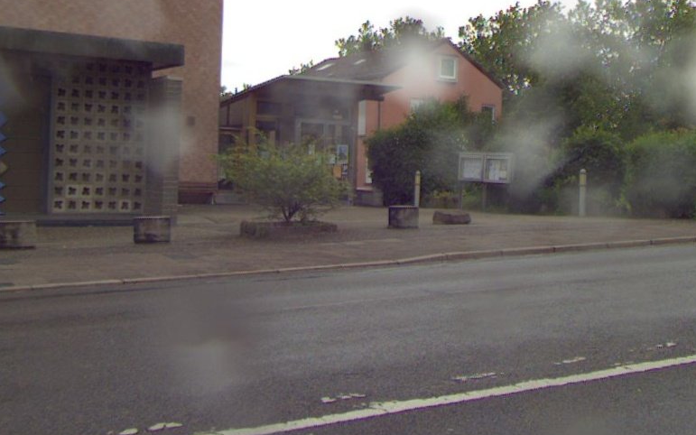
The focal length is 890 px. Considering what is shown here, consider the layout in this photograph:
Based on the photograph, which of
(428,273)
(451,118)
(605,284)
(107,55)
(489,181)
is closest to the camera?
(605,284)

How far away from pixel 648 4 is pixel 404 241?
54.0 m

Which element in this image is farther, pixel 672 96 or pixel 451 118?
pixel 672 96

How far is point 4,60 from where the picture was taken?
19.0m

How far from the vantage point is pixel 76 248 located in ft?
42.8

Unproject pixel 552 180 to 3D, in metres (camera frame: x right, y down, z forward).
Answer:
(5.66, -0.99, 24.49)

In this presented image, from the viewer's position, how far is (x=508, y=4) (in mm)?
76349

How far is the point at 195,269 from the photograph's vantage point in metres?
11.9

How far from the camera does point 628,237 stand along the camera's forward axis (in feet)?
53.3

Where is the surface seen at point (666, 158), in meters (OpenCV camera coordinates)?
(7.83, -1.41, 21.76)

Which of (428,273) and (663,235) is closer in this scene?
(428,273)

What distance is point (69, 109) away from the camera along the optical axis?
65.5ft

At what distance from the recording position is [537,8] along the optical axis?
76.3 m

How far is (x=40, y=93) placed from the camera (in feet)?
64.6

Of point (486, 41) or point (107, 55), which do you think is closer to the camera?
point (107, 55)

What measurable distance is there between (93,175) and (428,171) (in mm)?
12569

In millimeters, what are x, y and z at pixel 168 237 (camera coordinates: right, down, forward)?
(-2900, 305, 14409)

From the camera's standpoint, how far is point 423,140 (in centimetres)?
2931

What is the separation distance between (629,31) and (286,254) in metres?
60.6

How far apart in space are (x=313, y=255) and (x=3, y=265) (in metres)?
4.24

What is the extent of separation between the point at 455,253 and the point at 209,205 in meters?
11.5

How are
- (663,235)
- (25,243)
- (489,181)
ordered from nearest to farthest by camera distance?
(25,243)
(663,235)
(489,181)

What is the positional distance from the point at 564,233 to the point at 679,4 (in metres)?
53.9
